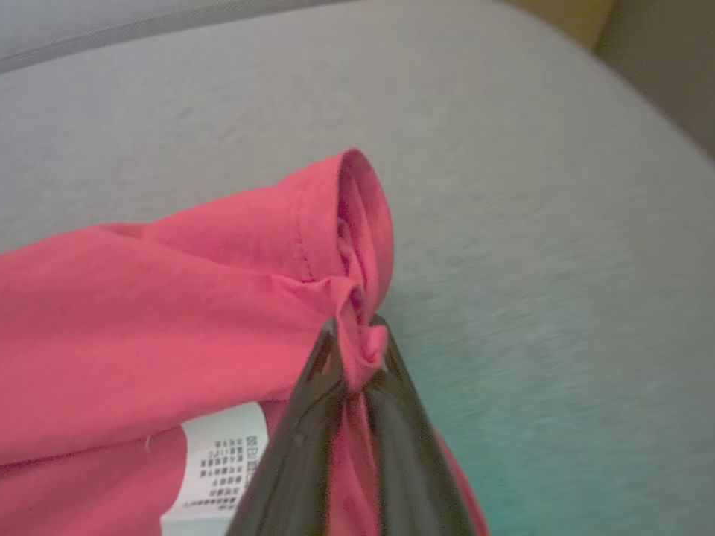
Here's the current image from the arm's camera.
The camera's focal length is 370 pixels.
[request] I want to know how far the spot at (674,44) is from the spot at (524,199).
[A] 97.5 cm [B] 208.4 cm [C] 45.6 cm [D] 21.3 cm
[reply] C
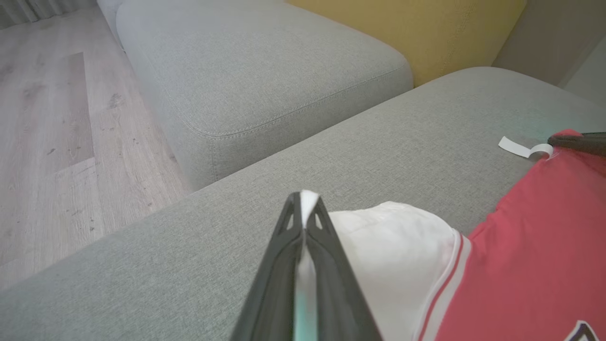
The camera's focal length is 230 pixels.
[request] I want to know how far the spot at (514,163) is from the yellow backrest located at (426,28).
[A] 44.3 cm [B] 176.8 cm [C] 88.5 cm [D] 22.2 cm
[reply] A
